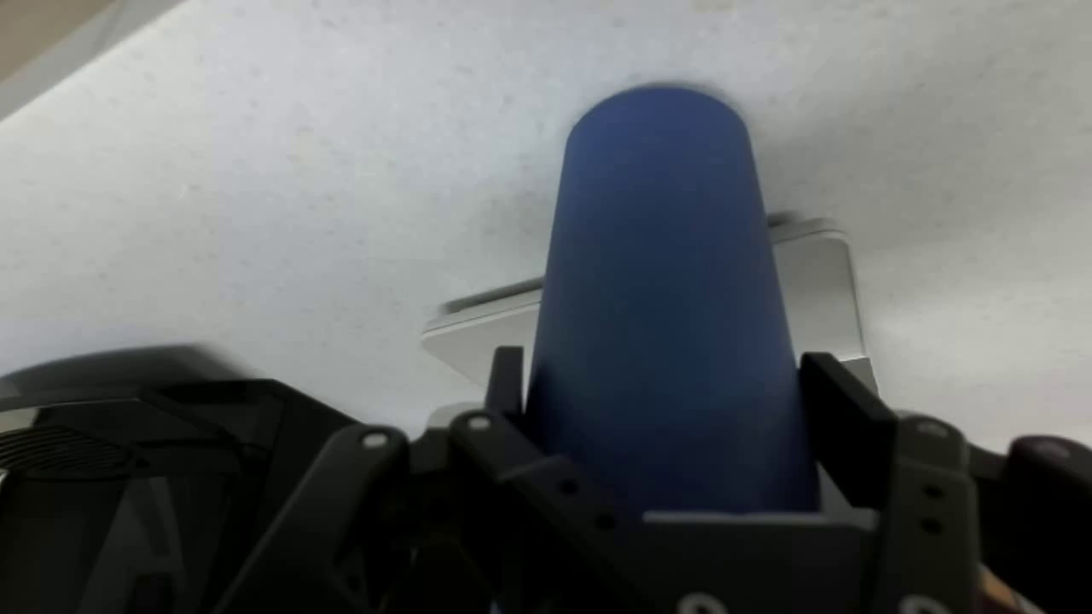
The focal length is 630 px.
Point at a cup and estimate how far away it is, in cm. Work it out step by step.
Pixel: (655, 256)
Opposite edges: (536, 336), (780, 289)
Size in the image = √((780 - 536)² + (336 - 289)²) = 248 px
True size ≈ 6.2 cm
Depth = focal length × true size / size in the image = 630 × 6.2 / 248 = 15.8 cm
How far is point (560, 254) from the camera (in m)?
0.168
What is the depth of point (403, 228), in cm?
24.6
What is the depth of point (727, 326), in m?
0.141
